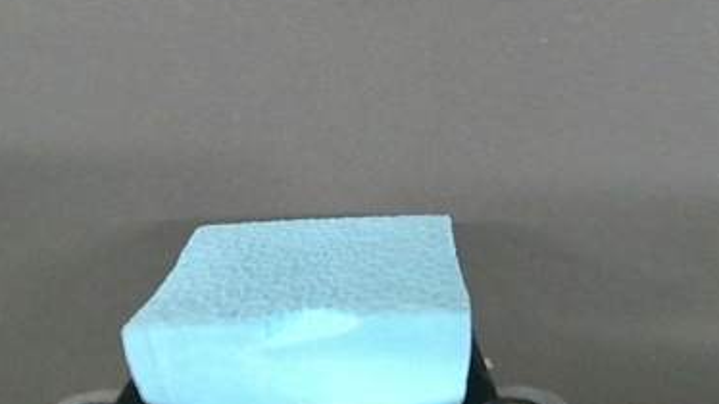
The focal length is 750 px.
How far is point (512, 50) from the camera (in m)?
0.20
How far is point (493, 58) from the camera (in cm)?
19.6
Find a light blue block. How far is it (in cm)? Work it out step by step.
Pixel: (297, 354)
Endpoints: (140, 394), (463, 384)
Apparent span = √((463 − 140)² + (394 − 384)²) = 323 px
Physical span ≈ 5.5 cm
Distance from the camera = focal length × physical span ÷ apparent span = 750 × 5.5 ÷ 323 = 12.8 cm
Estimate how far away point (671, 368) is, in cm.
20.3
